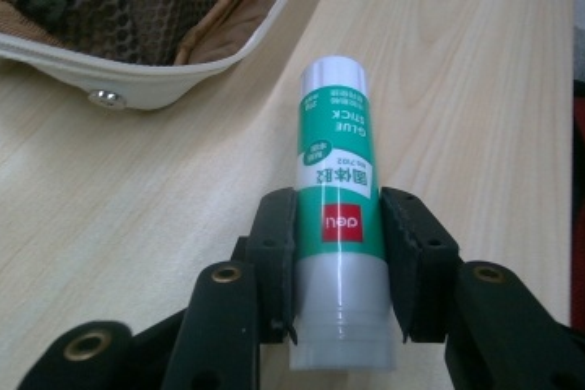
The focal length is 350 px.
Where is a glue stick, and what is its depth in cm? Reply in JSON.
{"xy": [340, 265], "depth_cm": 8.2}
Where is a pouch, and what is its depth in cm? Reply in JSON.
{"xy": [130, 49], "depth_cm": 11.8}
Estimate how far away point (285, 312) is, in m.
0.075
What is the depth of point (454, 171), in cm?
14.3
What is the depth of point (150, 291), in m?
0.108
